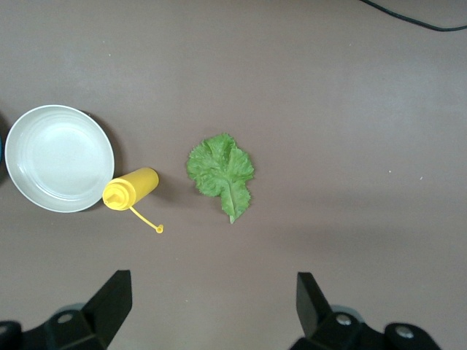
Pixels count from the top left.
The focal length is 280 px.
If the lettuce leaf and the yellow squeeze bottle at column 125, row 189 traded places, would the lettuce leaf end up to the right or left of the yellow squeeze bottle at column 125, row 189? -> Left.
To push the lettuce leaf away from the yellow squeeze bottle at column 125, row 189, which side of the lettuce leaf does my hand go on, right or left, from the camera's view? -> Left.
